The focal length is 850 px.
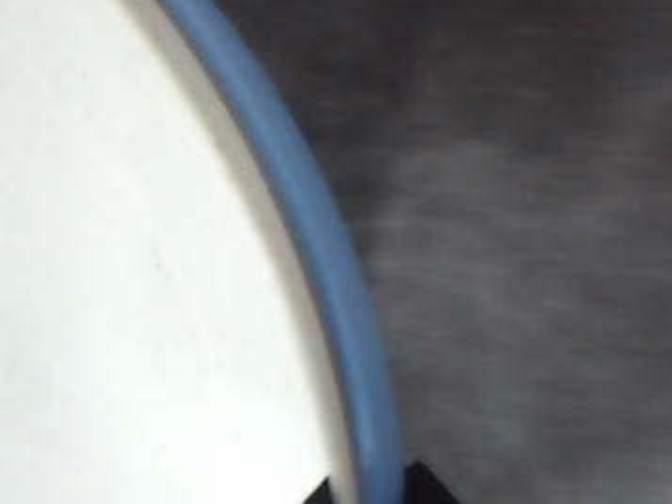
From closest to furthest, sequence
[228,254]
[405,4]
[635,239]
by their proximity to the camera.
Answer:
[228,254], [635,239], [405,4]

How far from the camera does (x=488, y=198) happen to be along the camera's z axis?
18.8 cm

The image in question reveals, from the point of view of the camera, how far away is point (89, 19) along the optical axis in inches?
5.52

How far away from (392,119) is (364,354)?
0.309 ft

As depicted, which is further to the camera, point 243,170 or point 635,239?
point 635,239

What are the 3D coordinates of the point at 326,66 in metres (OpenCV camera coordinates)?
(-0.002, -0.044, 0.206)

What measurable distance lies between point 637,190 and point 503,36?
0.044m

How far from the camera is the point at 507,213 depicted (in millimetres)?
186

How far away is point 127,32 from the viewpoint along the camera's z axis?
13.7 centimetres

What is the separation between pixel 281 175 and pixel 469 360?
97 mm

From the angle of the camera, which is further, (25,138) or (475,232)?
(475,232)

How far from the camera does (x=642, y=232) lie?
6.76 inches

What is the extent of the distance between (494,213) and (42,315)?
0.320ft

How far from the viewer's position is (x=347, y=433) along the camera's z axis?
4.44 inches

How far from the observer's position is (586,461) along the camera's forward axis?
18.4cm

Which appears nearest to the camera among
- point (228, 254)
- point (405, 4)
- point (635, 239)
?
point (228, 254)

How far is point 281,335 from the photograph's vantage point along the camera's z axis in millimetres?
144

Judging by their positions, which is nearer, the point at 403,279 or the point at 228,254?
the point at 228,254

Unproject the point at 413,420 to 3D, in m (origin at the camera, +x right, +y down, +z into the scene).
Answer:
(0.019, 0.041, 0.206)

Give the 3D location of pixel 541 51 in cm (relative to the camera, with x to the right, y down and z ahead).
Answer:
(4.3, -4.2, 17.8)

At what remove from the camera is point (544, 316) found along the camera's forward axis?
18.5 centimetres

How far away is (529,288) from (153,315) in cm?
8.2
